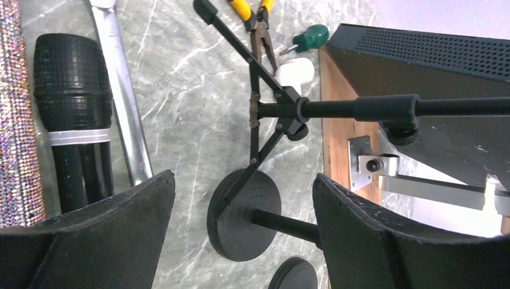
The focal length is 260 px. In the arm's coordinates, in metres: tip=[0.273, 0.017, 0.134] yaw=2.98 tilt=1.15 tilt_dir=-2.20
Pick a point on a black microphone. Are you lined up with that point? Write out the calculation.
Black microphone: at (71, 87)
Spot straight below the gripper: (152, 170)
Offset right in the image ≈ -0.072 m
Offset up in the image ≈ 0.054 m
Image right, in the arm's axes = (cos(yaw), sin(yaw)) = (cos(2.98), sin(2.98)) = (-0.987, 0.161)
Image up, in the arm's axes = (-sin(yaw), cos(yaw)) = (-0.161, -0.987)
Move = offset right × image right + offset up × image up = -0.072 × (-0.987, 0.161) + 0.054 × (-0.161, -0.987) = (0.062, -0.065) m
Goal = tip + move = (0.273, 0.017) + (0.062, -0.065) = (0.335, -0.048) m
Distance to move = √(0.062² + (-0.065)²) = 0.090 m
Lined up (within 0.02 m)? 0.090 ≥ 0.02, so no
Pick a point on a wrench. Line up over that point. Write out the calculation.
Wrench: at (142, 170)
Spot straight below the gripper: (152, 170)
Offset right in the image ≈ -0.009 m
Offset up in the image ≈ 0.001 m
Image right, in the arm's axes = (cos(yaw), sin(yaw)) = (cos(2.98), sin(2.98)) = (-0.987, 0.161)
Image up, in the arm's axes = (-sin(yaw), cos(yaw)) = (-0.161, -0.987)
Move = offset right × image right + offset up × image up = -0.009 × (-0.987, 0.161) + 0.001 × (-0.161, -0.987) = (0.009, -0.002) m
Goal = tip + move = (0.273, 0.017) + (0.009, -0.002) = (0.282, 0.015) m
Distance to move = √(0.009² + (-0.002)²) = 0.009 m
Already lined up (within 0.02 m)? 0.009 < 0.02, so yes
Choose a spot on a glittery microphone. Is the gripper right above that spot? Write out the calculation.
Glittery microphone: at (21, 203)
Spot straight below the gripper: (152, 170)
Offset right in the image ≈ -0.091 m
Offset up in the image ≈ -0.017 m
Image right, in the arm's axes = (cos(yaw), sin(yaw)) = (cos(2.98), sin(2.98)) = (-0.987, 0.161)
Image up, in the arm's axes = (-sin(yaw), cos(yaw)) = (-0.161, -0.987)
Move = offset right × image right + offset up × image up = -0.091 × (-0.987, 0.161) + (-0.017) × (-0.161, -0.987) = (0.093, 0.002) m
Goal = tip + move = (0.273, 0.017) + (0.093, 0.002) = (0.366, 0.019) m
Distance to move = √(0.093² + 0.002²) = 0.093 m
Lined up (within 0.02 m)? 0.093 ≥ 0.02, so no
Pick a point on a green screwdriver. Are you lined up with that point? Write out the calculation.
Green screwdriver: at (312, 39)
Spot straight below the gripper: (152, 170)
Offset right in the image ≈ 0.217 m
Offset up in the image ≈ 0.188 m
Image right, in the arm's axes = (cos(yaw), sin(yaw)) = (cos(2.98), sin(2.98)) = (-0.987, 0.161)
Image up, in the arm's axes = (-sin(yaw), cos(yaw)) = (-0.161, -0.987)
Move = offset right × image right + offset up × image up = 0.217 × (-0.987, 0.161) + 0.188 × (-0.161, -0.987) = (-0.244, -0.151) m
Goal = tip + move = (0.273, 0.017) + (-0.244, -0.151) = (0.029, -0.134) m
Distance to move = √((-0.244)² + (-0.151)²) = 0.287 m
Lined up (within 0.02 m)? 0.287 ≥ 0.02, so no
